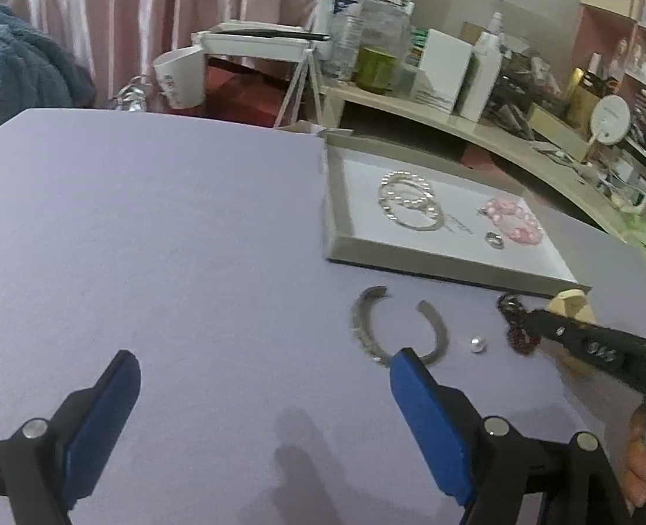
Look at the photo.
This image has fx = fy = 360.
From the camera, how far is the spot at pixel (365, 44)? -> 690 mm
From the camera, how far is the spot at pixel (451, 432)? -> 78 mm
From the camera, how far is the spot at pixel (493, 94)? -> 911 mm
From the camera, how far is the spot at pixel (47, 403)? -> 140 mm
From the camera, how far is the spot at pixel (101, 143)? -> 338 mm
